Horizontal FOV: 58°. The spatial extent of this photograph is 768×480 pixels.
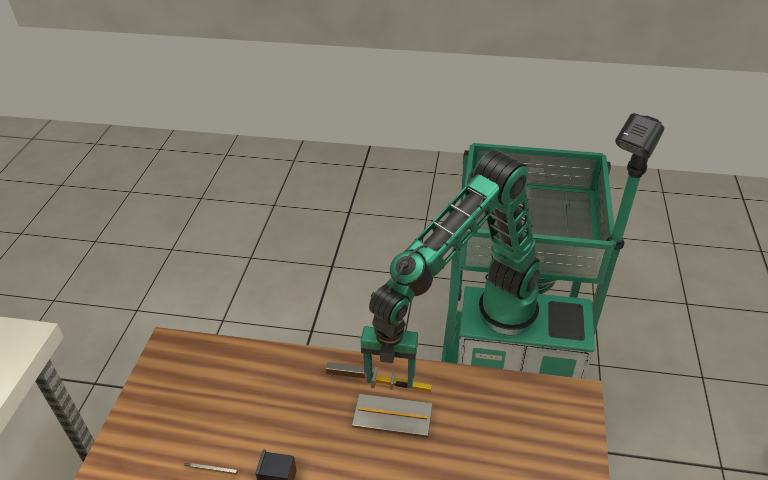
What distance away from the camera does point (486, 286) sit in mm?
2062

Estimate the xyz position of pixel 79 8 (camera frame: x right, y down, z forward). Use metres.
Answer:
(-2.343, -1.781, 5.312)

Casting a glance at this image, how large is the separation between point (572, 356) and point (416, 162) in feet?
7.139

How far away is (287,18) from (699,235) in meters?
3.222

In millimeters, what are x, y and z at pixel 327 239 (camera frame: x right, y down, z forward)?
(-292, -3, 3568)

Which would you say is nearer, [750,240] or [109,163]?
[750,240]

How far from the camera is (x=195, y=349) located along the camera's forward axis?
200.0 centimetres

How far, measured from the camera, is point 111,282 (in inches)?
132.39

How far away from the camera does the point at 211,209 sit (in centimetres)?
376.5

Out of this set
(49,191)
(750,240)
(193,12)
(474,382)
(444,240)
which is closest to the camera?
(444,240)

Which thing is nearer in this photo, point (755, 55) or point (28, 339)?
point (28, 339)

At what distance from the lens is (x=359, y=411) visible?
1.821 metres

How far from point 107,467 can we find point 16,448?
0.411 metres

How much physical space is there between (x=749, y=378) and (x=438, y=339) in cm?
130.4

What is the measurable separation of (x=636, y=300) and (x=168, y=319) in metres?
2.171

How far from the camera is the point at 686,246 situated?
348.3 cm

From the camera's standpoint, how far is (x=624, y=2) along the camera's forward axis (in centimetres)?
460.5

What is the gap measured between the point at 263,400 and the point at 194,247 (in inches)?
72.32

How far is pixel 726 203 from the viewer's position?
3728 mm

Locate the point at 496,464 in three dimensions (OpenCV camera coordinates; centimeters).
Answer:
(27.9, 55.7, 171.5)

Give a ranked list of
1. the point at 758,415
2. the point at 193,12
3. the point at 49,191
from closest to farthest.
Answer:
the point at 758,415
the point at 49,191
the point at 193,12

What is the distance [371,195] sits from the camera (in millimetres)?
3832
